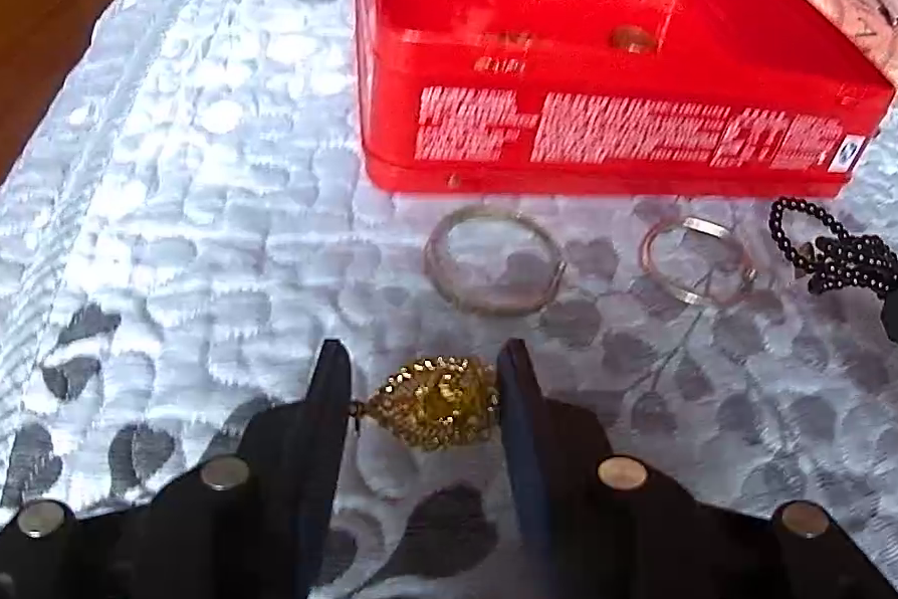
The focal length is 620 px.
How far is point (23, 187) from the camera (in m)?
0.221
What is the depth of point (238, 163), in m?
0.243
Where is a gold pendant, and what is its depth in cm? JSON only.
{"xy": [434, 401], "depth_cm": 11.5}
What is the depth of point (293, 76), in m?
0.294
